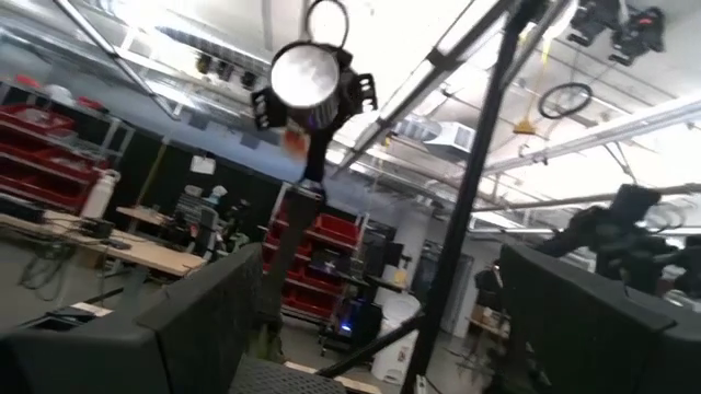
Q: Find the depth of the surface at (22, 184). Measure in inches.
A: 133.9
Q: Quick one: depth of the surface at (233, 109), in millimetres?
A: 4512
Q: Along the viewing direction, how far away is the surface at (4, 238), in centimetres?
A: 316.9
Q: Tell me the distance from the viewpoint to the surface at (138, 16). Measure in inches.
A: 130.3
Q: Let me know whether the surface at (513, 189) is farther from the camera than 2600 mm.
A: yep
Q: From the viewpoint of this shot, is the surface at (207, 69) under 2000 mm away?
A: nope
